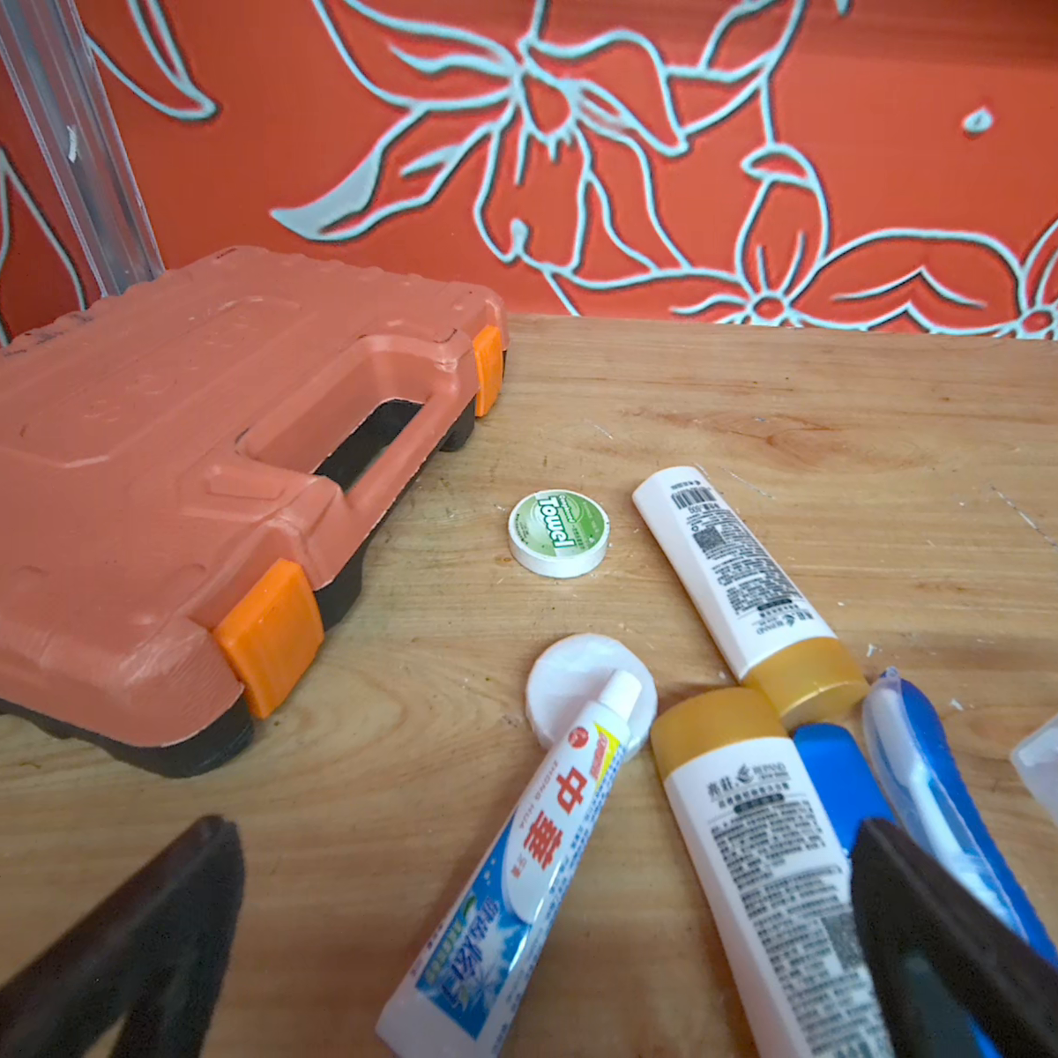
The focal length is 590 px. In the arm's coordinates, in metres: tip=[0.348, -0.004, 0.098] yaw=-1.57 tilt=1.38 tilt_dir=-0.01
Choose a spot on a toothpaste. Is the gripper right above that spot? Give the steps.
Toothpaste: at (525, 872)
Going straight down, the gripper lands at: (543, 1018)
Gap right in the picture ≈ -0.005 m
Gap up in the picture ≈ 0.025 m
Picture right, in the arm's axes = (cos(yaw), sin(yaw)) = (cos(-1.57), sin(-1.57)) = (0.001, -1.000)
Picture up, in the arm's axes = (-sin(yaw), cos(yaw)) = (1.000, 0.001)
Move = gap right · picture right + gap up · picture up = -0.005 · (0.001, -1.000) + 0.025 · (1.000, 0.001) = (0.025, 0.005) m
New position = tip + move = (0.348, -0.004) + (0.025, 0.005) = (0.373, 0.001) m
Distance to move = √(0.025² + 0.005²) = 0.025 m
Lined up (within 0.02 m)? 0.025 ≥ 0.02, so no
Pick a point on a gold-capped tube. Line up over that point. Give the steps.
Gold-capped tube: at (734, 577)
Going straight down, the gripper lands at: (543, 1018)
Gap right in the picture ≈ 0.073 m
Gap up in the picture ≈ 0.124 m
Picture right, in the arm's axes = (cos(yaw), sin(yaw)) = (cos(-1.57), sin(-1.57)) = (0.001, -1.000)
Picture up, in the arm's axes = (-sin(yaw), cos(yaw)) = (1.000, 0.001)
Move = gap right · picture right + gap up · picture up = 0.073 · (0.001, -1.000) + 0.124 · (1.000, 0.001) = (0.124, -0.073) m
New position = tip + move = (0.348, -0.004) + (0.124, -0.073) = (0.472, -0.077) m
Distance to move = √(0.124² + (-0.073)²) = 0.144 m
Lined up before the move (within 0.02 m)? 0.144 ≥ 0.02, so no
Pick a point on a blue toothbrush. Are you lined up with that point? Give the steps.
Blue toothbrush: at (927, 787)
Going straight down, the gripper lands at: (543, 1018)
Gap right in the picture ≈ 0.116 m
Gap up in the picture ≈ 0.051 m
Picture right, in the arm's axes = (cos(yaw), sin(yaw)) = (cos(-1.57), sin(-1.57)) = (0.001, -1.000)
Picture up, in the arm's axes = (-sin(yaw), cos(yaw)) = (1.000, 0.001)
Move = gap right · picture right + gap up · picture up = 0.116 · (0.001, -1.000) + 0.051 · (1.000, 0.001) = (0.051, -0.116) m
New position = tip + move = (0.348, -0.004) + (0.051, -0.116) = (0.399, -0.120) m
Distance to move = √(0.051² + (-0.116)²) = 0.127 m
Lined up (within 0.02 m)? 0.127 ≥ 0.02, so no
